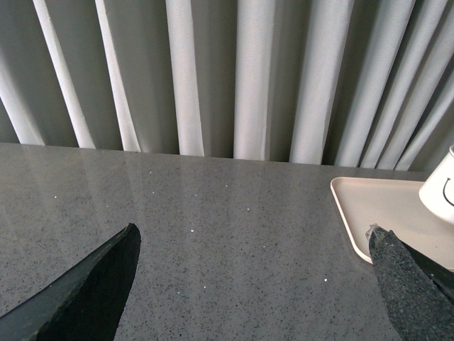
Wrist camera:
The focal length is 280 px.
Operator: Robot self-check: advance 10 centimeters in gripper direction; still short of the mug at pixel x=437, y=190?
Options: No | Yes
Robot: Yes
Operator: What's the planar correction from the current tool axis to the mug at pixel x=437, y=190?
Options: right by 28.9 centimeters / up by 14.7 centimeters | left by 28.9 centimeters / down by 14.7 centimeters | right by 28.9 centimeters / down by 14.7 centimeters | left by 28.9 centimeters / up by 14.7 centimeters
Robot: right by 28.9 centimeters / down by 14.7 centimeters
